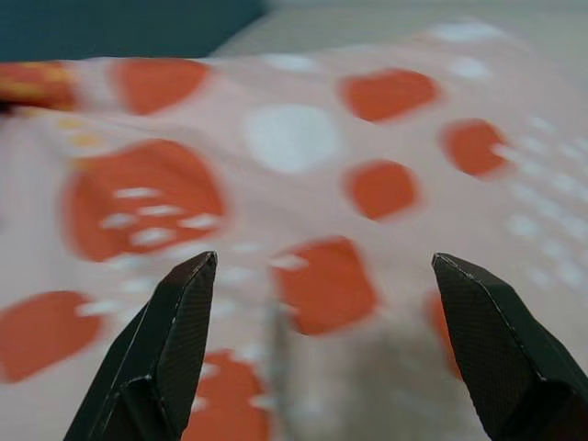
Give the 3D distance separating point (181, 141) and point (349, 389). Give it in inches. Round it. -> Approximately 6 inches
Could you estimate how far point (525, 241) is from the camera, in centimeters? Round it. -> Approximately 19 centimeters
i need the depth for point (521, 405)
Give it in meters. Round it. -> Approximately 0.07 meters
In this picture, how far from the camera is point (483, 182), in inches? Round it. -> Approximately 8 inches
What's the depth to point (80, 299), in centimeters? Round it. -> Approximately 16 centimeters
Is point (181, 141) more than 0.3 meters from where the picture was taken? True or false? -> False
